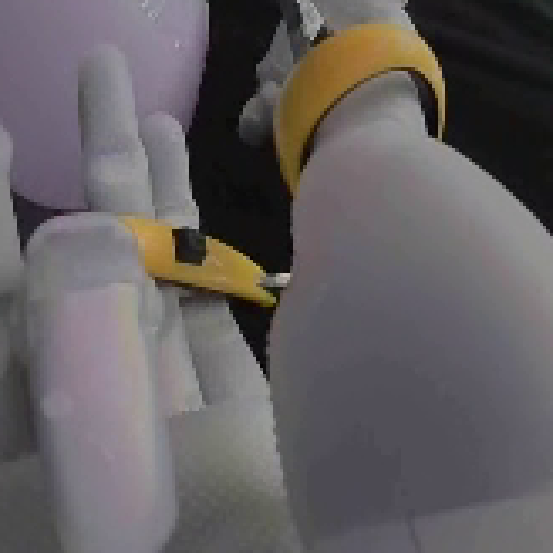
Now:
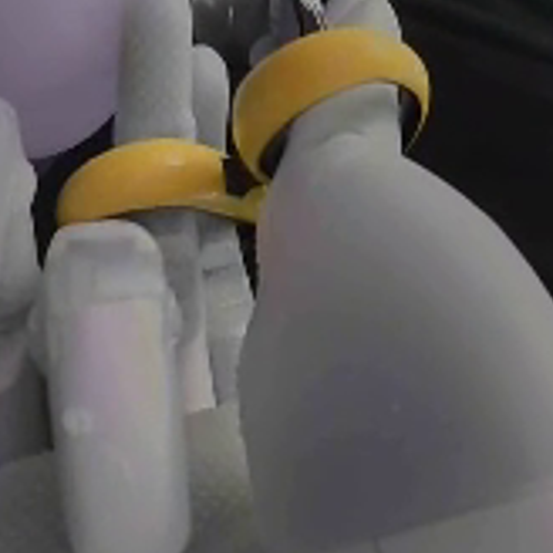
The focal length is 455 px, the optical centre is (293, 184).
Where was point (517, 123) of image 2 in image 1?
[527, 154]
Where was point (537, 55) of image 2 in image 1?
[547, 86]
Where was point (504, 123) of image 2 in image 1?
[514, 154]
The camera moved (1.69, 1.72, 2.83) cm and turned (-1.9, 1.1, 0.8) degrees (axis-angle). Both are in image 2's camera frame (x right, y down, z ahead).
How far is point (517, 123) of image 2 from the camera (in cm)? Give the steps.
Same point in image 1: (527, 154)
Lens distortion: too large to triangulate
Depth ≈ 105.6 cm
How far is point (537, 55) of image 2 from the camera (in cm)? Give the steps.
Same point in image 1: (547, 86)
Lens distortion: too large to triangulate
Depth ≈ 117.8 cm
